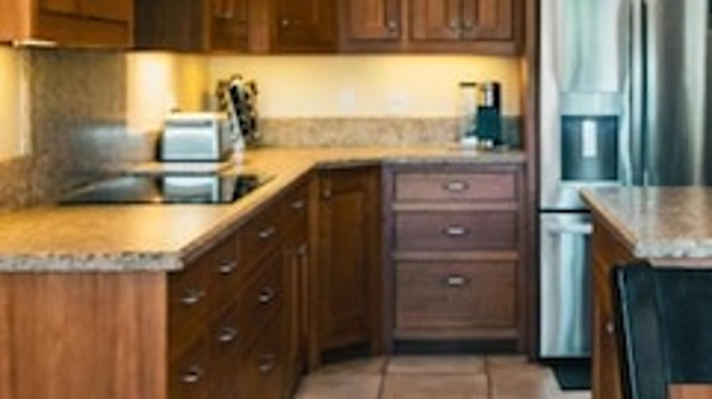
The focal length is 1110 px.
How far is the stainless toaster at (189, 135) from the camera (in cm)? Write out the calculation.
Endpoints: (158, 138), (229, 137)
Real span ~ 27.7 cm
Span in pixels = sqrt((229 - 158)**2 + (138 - 137)**2) = 71 px
Distance = focal length * real span / span in pixels = 1110 * 27.7 / 71 = 433.1 cm
